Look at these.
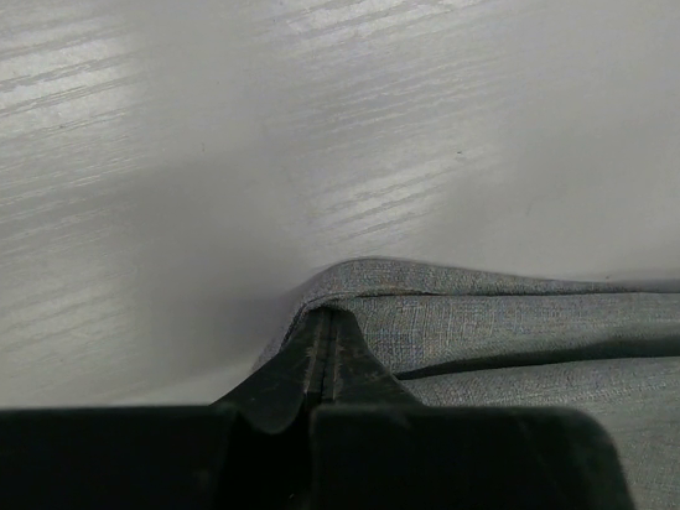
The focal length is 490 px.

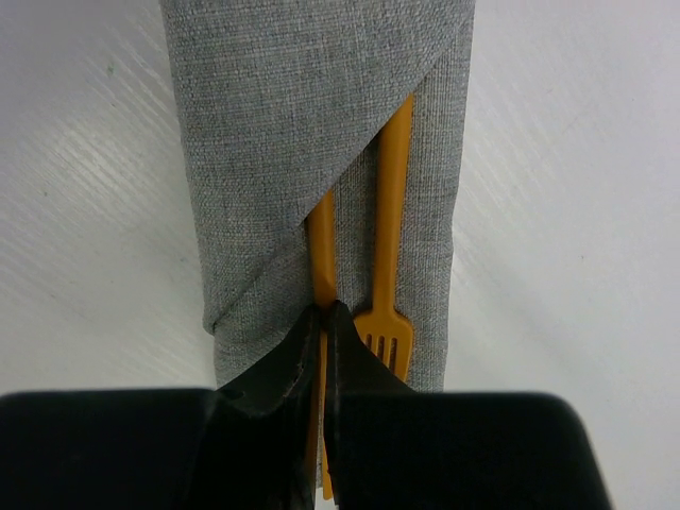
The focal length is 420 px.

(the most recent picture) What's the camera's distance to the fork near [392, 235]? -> Approx. 132 mm.
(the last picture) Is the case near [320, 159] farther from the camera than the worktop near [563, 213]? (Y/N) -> N.
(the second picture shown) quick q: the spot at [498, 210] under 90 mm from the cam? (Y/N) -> N.
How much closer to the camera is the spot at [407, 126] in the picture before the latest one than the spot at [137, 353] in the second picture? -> 27 mm.
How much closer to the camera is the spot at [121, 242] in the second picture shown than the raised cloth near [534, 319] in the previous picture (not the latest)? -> 22 mm.
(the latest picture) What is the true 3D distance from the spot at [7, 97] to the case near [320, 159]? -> Approx. 92 mm.
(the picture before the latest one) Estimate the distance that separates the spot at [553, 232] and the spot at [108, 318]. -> Approx. 139 mm.
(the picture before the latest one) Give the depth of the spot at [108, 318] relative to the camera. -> Approx. 130 mm.
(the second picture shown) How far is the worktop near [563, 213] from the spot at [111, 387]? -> Approx. 192 mm.
